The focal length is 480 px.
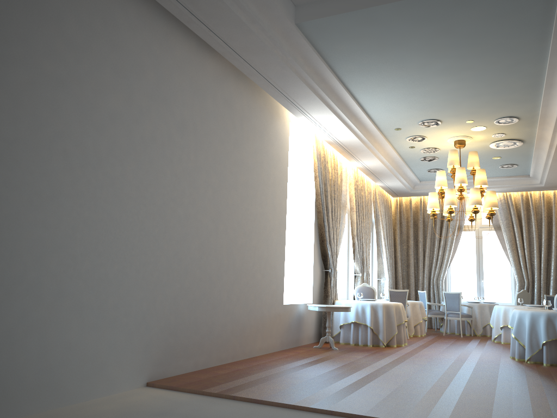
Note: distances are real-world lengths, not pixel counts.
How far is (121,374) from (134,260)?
1.14 metres

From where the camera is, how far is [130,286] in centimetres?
501

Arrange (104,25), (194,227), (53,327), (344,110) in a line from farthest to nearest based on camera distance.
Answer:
(344,110) > (194,227) > (104,25) > (53,327)

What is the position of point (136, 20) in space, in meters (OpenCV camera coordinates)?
(-1.54, -2.03, 5.22)

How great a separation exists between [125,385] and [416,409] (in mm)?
2861

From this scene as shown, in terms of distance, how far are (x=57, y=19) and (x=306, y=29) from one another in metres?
3.03

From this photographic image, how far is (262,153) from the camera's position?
7.83m

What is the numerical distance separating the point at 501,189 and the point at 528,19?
898cm

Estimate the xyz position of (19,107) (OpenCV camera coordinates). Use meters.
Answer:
(-2.11, -0.83, 3.93)

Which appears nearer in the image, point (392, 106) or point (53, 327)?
point (53, 327)

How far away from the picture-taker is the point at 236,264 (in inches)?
274

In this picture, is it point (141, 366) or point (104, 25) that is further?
point (141, 366)

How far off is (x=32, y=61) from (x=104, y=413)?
119 inches

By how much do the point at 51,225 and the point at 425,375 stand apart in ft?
15.8

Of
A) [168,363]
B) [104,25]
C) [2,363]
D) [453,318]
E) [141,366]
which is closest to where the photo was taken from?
[2,363]

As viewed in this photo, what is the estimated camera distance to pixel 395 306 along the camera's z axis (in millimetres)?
9561

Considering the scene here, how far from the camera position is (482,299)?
1348 centimetres

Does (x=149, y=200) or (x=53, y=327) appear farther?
(x=149, y=200)

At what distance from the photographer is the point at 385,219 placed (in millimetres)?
14435

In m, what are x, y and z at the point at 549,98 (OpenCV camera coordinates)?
(4.43, -1.80, 7.90)

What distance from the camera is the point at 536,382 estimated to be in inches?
238

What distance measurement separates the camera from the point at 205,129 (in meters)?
6.37

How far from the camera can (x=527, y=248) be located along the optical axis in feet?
45.0
